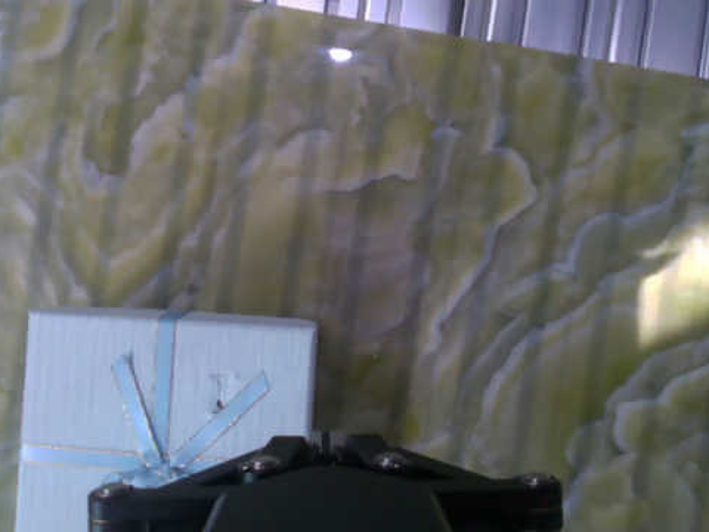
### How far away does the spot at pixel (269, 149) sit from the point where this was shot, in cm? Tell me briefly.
Approximately 42.0 cm.

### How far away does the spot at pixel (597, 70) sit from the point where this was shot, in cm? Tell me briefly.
Approximately 42.9 cm.

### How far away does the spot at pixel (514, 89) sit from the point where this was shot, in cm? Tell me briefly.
Approximately 42.6 cm.

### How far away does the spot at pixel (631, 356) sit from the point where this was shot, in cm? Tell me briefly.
Approximately 43.0 cm.

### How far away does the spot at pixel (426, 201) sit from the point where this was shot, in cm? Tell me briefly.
Approximately 42.3 cm.

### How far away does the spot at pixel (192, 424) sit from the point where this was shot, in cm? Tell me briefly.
Approximately 34.4 cm.

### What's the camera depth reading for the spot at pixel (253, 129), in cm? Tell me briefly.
Roughly 42.0 cm from the viewpoint.

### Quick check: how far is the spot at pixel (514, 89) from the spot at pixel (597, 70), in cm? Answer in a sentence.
It comes to 5.4 cm.

